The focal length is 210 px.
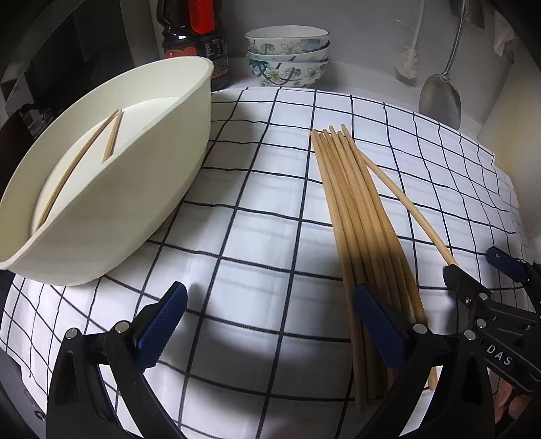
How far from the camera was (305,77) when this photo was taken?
0.716 ft

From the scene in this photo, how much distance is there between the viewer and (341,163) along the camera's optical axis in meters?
0.176

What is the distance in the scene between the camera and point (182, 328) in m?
0.106

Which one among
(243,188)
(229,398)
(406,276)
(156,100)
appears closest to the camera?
(229,398)

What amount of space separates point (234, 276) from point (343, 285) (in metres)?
0.069

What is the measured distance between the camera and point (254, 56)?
0.202m

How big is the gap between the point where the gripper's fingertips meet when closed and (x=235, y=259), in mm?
26

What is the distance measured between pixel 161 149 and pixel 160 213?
46 millimetres

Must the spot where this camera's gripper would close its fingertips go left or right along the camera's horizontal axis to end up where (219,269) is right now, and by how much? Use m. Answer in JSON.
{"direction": "left", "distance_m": 0.032}

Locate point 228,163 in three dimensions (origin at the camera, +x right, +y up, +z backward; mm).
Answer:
(-37, 55, -175)

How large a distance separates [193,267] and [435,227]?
0.199 meters

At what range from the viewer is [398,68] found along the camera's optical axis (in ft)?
0.754

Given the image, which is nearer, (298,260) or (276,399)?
(276,399)

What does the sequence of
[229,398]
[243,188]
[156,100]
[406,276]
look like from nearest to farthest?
1. [229,398]
2. [406,276]
3. [243,188]
4. [156,100]

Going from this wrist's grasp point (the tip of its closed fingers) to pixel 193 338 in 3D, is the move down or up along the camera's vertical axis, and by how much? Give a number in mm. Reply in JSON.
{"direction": "down", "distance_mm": 32}

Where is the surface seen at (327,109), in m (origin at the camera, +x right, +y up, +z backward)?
(0.067, 0.137, -0.212)

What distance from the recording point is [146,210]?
10.6cm

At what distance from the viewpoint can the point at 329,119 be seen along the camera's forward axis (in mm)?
208

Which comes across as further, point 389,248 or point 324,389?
point 389,248

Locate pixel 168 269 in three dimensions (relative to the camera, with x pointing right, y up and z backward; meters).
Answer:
(-0.069, -0.029, -0.126)

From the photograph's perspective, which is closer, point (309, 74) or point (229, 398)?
point (229, 398)

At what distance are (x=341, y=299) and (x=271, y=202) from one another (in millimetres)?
85

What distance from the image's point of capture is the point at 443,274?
0.121 metres

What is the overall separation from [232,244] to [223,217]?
23mm

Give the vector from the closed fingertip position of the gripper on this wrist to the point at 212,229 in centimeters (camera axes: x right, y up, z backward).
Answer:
(-4.1, 3.2, -1.1)

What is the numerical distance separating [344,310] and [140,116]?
29.1 cm

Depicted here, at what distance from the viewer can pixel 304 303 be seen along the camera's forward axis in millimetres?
117
